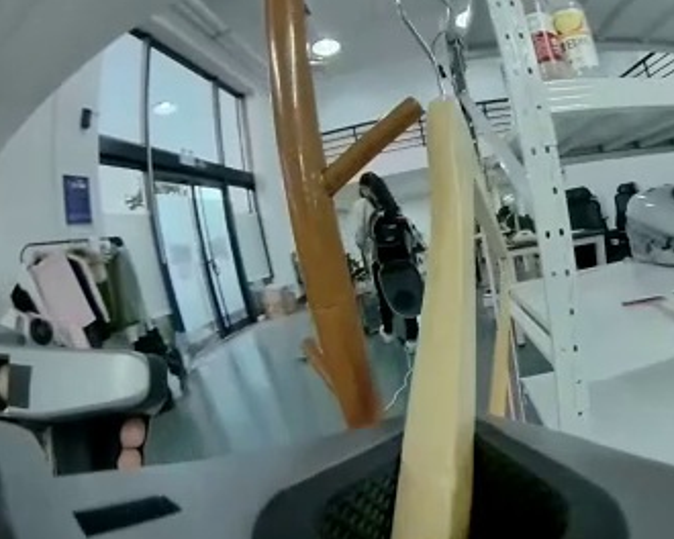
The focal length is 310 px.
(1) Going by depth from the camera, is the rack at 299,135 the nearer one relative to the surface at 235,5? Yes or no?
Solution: Yes
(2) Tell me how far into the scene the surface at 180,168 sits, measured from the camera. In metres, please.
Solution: 4.206 m
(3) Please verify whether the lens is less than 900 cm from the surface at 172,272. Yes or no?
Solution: Yes
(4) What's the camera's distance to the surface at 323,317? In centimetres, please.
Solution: 22.2 cm
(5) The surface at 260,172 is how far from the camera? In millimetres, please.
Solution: 5671 mm
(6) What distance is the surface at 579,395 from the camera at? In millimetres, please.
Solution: 364 mm
